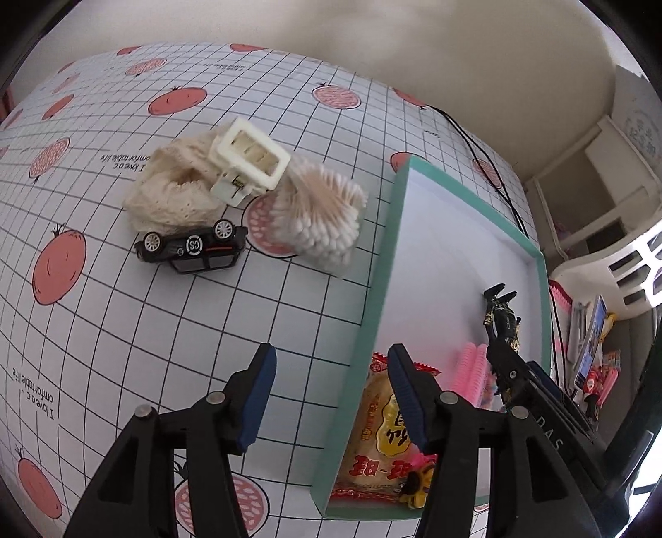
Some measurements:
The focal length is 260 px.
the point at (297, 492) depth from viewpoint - 124 mm.
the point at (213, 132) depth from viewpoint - 156 mm.
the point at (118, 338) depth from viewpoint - 120 mm.
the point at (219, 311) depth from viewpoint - 149 mm.
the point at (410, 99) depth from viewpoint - 327 mm.
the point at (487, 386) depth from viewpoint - 158 mm.
